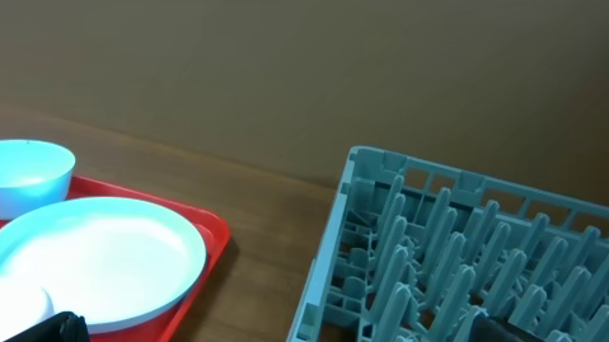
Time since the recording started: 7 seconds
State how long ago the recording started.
The recording started 7 seconds ago.
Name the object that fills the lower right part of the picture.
A dish rack with upright prongs
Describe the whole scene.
A red tray holding a pale plate, a light blue bowl and another white piece of dishware sits on the left of a brown wooden surface. A grey-teal dish rack with rows of upright prongs stands on the right, with no dishes visible in it. Behind them is a plain, dim brownish background, and dark gripper tips show at the bottom edge.
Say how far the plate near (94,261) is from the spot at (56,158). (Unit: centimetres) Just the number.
16.5
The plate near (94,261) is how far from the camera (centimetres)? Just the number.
36.7
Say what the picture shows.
A robot gripper's view of a red tray of pale dishes beside an empty-looking dish rack on a wooden surface.
